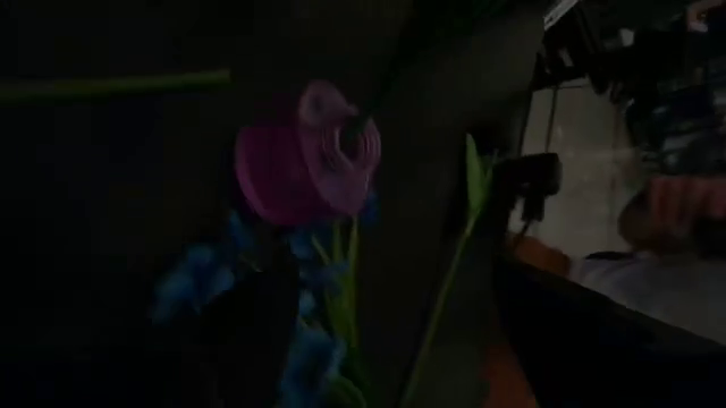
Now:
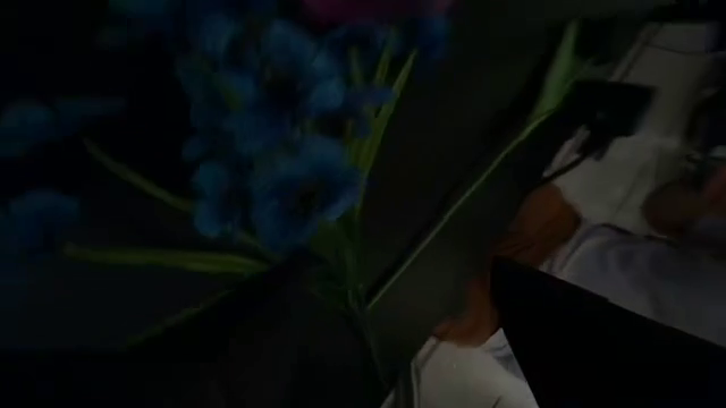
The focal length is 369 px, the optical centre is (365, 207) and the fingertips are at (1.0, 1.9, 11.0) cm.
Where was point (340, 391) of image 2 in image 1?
out of view
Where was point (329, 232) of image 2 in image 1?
[335, 383]
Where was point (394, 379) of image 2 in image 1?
out of view
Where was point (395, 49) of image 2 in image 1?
[341, 220]
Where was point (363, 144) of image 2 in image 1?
[341, 300]
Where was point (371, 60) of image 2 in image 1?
[326, 237]
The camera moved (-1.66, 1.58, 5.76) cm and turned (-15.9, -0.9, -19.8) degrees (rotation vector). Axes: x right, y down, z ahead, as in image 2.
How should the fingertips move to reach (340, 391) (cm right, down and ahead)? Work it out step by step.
Same point in image 1: out of view, so can't triangulate
Depth ≈ 26.2 cm
Right of the camera = (x − centre x) × depth / focal length = (340 − 365) × 26.2 / 369 = -1.8 cm
Down from the camera = (y − centre y) × depth / focal length = (391 − 207) × 26.2 / 369 = 13.1 cm
Offset = (right, down, depth) − fingertips = (-1.8, 13.1, 26.2) − (1.0, 1.9, 11.0) = (-2.8, 11.2, 15.2) cm
Is that point where the fingertips would close? no
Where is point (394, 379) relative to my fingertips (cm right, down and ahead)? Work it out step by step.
Same point in image 1: out of view, so can't triangulate
Depth ≈ 30.5 cm
Right of the camera = (x − centre x) × depth / focal length = (394 − 365) × 30.5 / 369 = 2.4 cm
Down from the camera = (y − centre y) × depth / focal length = (379 − 207) × 30.5 / 369 = 14.2 cm
Offset = (right, down, depth) − fingertips = (2.4, 14.2, 30.5) − (1.0, 1.9, 11.0) = (1.4, 12.3, 19.5) cm
Is that point where the fingertips would close? no
